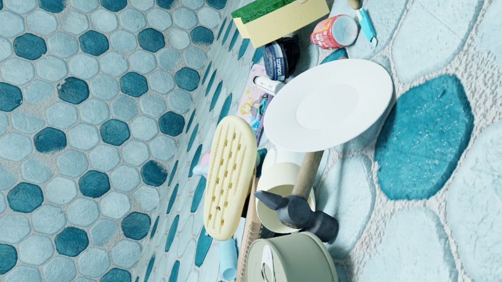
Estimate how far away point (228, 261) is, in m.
0.950
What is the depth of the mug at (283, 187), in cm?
72.1
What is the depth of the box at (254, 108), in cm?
118.4
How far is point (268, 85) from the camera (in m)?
1.077
